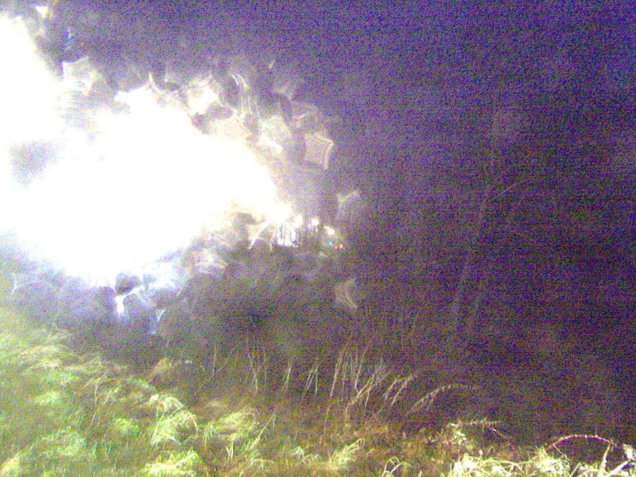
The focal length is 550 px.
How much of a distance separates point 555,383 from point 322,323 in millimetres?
13965

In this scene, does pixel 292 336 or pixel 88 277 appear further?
pixel 292 336

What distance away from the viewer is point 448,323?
25.8 m

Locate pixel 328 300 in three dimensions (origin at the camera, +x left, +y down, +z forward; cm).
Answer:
(-61, 359, 3263)

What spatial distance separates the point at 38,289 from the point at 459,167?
2874 cm

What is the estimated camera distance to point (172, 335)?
21761mm

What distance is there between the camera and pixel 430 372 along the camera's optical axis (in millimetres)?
22933

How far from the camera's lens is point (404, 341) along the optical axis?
25.8 meters

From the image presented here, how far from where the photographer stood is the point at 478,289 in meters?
26.2

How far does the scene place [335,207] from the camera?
57186 mm

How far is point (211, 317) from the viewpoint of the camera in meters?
29.4

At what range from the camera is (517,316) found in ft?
90.6

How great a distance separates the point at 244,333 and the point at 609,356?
94.5ft

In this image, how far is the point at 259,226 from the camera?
39753mm

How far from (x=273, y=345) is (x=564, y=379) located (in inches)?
534

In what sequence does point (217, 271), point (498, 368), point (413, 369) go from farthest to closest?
point (217, 271) > point (498, 368) > point (413, 369)

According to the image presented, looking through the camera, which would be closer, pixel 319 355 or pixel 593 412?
pixel 593 412

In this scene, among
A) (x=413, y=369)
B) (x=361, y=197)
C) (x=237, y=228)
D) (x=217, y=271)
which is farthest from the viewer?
(x=361, y=197)

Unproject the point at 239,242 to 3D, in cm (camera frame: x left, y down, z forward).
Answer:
(474, 27, 3314)

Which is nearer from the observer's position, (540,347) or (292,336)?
(540,347)

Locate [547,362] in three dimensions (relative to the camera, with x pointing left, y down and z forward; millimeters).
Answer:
(-11099, 5801, 26357)

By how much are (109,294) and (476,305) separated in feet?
54.2

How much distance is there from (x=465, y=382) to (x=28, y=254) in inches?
673
